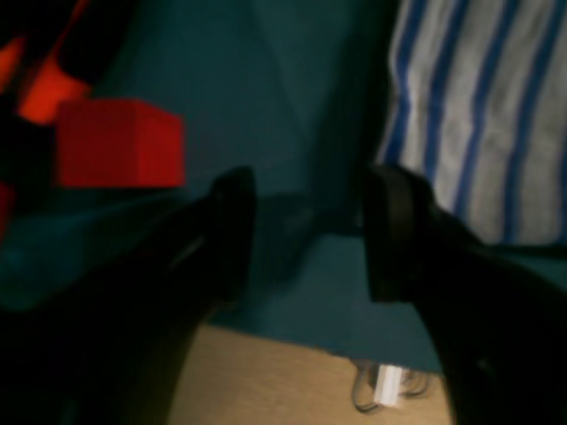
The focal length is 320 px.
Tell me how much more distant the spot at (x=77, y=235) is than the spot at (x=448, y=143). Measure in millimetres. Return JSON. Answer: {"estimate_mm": 42}
